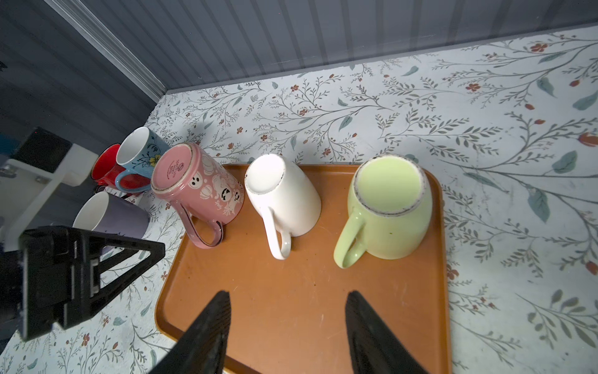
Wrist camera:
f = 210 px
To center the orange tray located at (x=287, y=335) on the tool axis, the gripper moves 0cm left and 17cm down.
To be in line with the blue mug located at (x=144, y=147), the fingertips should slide 26cm left.
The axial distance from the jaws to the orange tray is 9cm.
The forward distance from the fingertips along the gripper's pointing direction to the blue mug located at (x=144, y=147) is 30cm.
